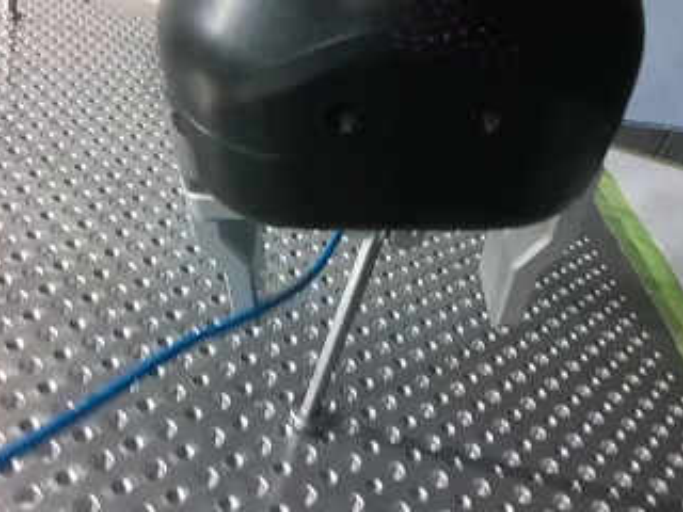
The distance between the lens and the table at pixel (30, 214) is 0.355 m.
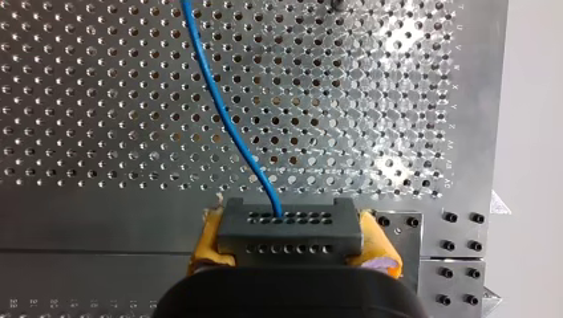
The distance between the lens and point (47, 260) is 0.405 m.
